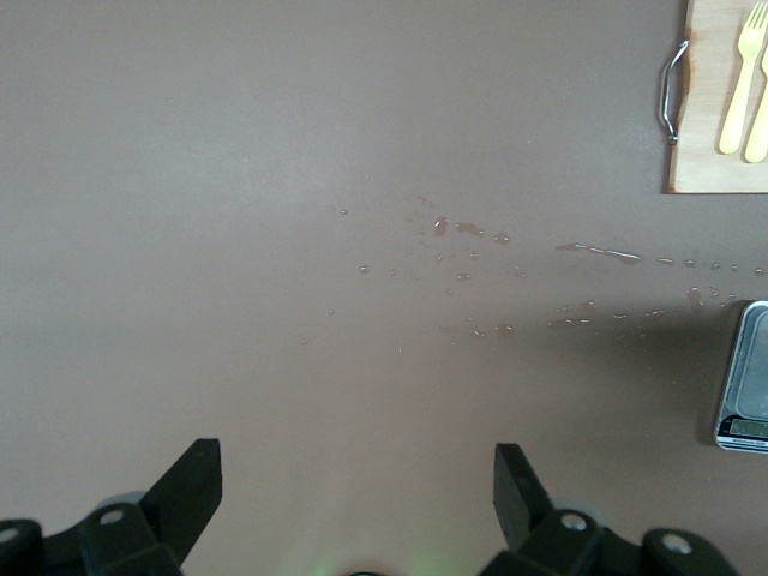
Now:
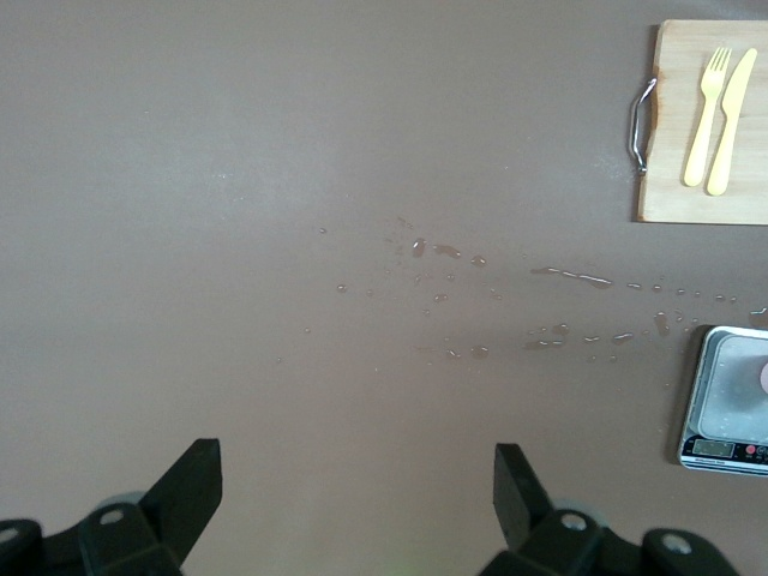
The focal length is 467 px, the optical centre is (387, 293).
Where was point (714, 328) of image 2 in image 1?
[753, 303]
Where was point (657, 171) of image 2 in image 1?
[689, 139]
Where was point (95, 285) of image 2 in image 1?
[125, 271]
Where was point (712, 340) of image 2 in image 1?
[750, 315]
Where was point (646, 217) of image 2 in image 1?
[677, 189]
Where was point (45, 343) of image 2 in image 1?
[81, 328]
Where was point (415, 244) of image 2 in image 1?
[437, 222]
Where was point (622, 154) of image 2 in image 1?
[651, 122]
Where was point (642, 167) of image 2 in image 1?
[673, 135]
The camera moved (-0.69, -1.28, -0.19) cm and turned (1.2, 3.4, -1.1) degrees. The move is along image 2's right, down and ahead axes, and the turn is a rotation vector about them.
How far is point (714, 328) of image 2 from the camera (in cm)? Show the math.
Match in image 1: (753, 303)
Lens distortion: small
Without the rotation = (753, 303) rotated by (-1.2, -3.4, 1.1) degrees = (710, 319)
Shift in y = 319 − 328 = -9 px, too small to triangulate
Depth ≈ 60.4 cm
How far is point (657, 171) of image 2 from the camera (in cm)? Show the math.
Match in image 1: (689, 139)
Lens distortion: small
Without the rotation = (689, 139) rotated by (-1.2, -3.4, 1.1) degrees = (652, 160)
Shift in y = 160 − 171 = -11 px
Pixels from centre = 160 − 293 = -133 px
Depth = (focal length × move down − pixels from centre × move ahead) ÷ shift = (467 × (-1.28) − (-133) × (-0.19)) ÷ (-11) = (-597.76 − 25.27) ÷ (-11) = -623.03 ÷ (-11) = 56.6 cm
